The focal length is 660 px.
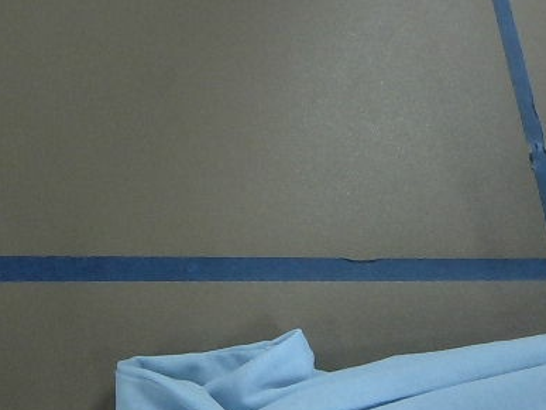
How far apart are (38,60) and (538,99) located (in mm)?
238

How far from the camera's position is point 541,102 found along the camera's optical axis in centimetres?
32.8

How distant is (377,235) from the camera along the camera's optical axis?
28.2 centimetres

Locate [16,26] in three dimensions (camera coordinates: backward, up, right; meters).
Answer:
(-0.288, 0.079, -0.113)

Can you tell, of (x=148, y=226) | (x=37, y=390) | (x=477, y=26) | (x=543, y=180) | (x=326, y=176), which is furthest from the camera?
(x=477, y=26)

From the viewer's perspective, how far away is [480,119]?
31.7 cm

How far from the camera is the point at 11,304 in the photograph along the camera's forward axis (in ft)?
0.795

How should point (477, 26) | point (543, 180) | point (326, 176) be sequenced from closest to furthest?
point (326, 176) → point (543, 180) → point (477, 26)

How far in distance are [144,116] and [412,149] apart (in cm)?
12.2

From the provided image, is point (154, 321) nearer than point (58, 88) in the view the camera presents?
Yes

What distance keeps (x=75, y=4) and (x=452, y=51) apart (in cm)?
18.3

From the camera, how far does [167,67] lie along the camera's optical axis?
0.966 feet

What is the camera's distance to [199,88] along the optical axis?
293mm

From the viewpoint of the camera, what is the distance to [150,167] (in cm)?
27.4

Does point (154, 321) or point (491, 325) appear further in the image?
point (491, 325)

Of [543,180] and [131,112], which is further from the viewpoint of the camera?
[543,180]

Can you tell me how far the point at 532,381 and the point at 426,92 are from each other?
0.459 feet

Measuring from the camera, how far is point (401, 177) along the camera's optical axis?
0.970 feet

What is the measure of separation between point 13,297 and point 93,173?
0.059 m

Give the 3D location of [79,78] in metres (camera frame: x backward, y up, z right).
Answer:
(-0.284, 0.055, -0.084)

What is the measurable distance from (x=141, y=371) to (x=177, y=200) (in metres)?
0.074

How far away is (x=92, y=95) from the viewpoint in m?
0.282

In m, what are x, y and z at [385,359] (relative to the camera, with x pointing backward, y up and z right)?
(-0.257, -0.060, 0.044)
